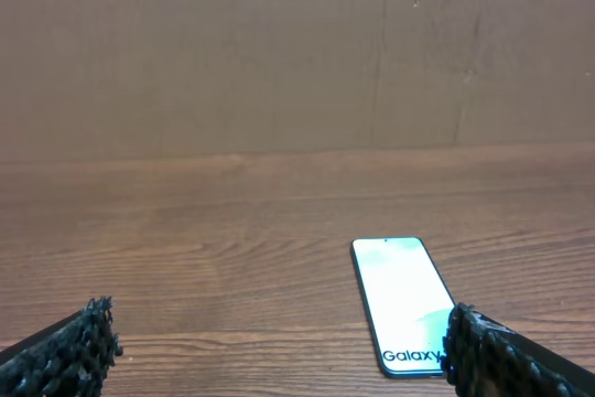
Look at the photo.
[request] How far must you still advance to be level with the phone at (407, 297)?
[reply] 17.0 cm
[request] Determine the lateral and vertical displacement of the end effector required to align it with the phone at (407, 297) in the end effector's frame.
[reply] right: 10.7 cm; down: 14.0 cm
